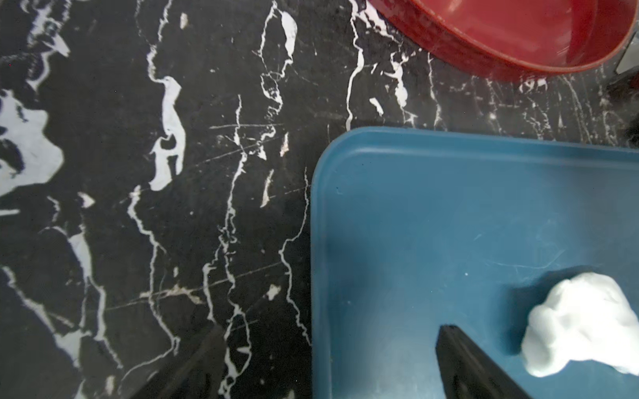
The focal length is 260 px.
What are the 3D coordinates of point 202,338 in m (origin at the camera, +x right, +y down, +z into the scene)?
(-0.036, 0.040, 0.086)

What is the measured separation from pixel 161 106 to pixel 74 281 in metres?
0.08

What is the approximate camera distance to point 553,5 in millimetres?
208

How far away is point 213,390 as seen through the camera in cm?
9.1

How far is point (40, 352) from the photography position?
0.339 feet

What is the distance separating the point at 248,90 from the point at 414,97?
0.10m

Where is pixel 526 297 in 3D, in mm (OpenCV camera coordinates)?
(123, 54, 152)

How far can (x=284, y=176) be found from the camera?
13.4 centimetres

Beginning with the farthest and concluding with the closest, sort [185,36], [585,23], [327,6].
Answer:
[585,23] > [327,6] > [185,36]

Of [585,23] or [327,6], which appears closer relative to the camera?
[327,6]

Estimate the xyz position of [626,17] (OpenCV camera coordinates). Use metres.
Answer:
(0.248, -0.137, 0.194)

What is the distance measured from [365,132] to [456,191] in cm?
6.7

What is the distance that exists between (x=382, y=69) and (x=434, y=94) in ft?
0.12

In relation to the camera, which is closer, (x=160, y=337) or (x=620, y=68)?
(x=160, y=337)

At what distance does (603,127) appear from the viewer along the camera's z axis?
0.20 metres

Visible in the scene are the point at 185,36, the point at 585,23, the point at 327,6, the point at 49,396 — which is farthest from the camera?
the point at 585,23

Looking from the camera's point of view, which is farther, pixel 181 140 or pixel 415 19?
pixel 415 19

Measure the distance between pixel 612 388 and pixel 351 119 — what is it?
0.22 metres

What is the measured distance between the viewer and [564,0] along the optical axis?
21.3 cm

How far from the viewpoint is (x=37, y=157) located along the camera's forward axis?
113mm

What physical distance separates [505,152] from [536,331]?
99 mm

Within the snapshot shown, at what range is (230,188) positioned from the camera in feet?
0.42

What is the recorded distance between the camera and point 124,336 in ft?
0.36
